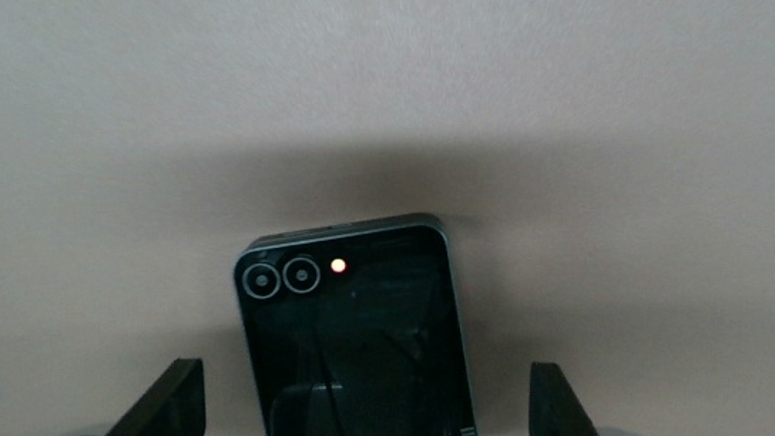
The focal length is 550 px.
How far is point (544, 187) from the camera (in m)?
0.187
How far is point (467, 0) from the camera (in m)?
0.179
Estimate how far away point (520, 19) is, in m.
0.180
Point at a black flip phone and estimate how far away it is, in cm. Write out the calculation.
Pixel: (349, 309)
Edges: (251, 361), (459, 329)
Size in the image = √((459 - 251)² + (361 - 329)²) = 210 px
True size ≈ 6.6 cm
Depth = focal length × true size / size in the image = 550 × 6.6 / 210 = 17.3 cm
